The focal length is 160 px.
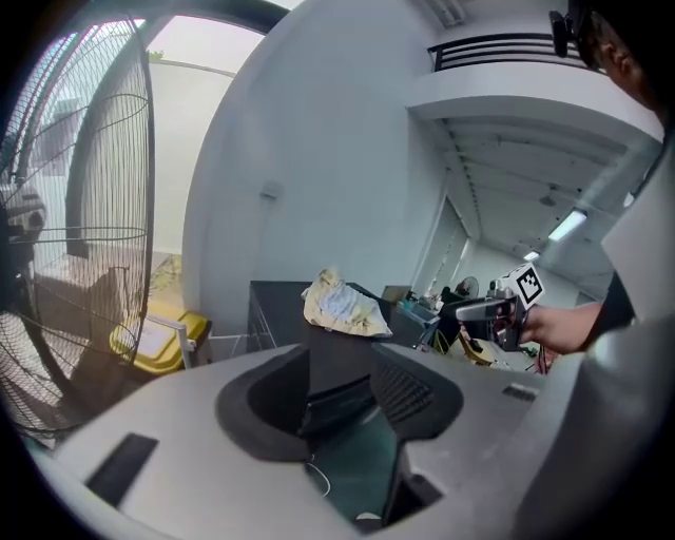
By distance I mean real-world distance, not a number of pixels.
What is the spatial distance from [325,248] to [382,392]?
99.4cm

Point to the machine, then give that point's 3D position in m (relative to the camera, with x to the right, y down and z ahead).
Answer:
(280, 311), at (-0.178, 0.134, 0.462)

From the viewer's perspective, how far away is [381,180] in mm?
1108

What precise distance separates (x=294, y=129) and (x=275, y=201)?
402mm

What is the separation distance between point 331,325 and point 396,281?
1.547m

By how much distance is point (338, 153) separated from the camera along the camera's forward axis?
32.92 inches

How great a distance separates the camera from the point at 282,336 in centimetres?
36.4

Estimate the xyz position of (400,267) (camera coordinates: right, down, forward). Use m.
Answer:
(0.721, -0.009, 1.763)

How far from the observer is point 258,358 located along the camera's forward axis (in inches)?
2.82

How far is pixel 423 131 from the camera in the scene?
1.176 m

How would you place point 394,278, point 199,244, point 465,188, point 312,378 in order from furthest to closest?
point 465,188 > point 394,278 > point 199,244 > point 312,378

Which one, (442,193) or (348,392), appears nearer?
(348,392)

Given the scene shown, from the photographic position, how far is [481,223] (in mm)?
3530

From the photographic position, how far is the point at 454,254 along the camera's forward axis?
3795 millimetres

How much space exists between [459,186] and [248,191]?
3027 mm

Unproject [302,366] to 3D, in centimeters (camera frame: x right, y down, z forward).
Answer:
(-2.2, 6.0, 8.6)

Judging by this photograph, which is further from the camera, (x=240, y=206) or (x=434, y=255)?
(x=434, y=255)

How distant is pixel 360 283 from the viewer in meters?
1.399
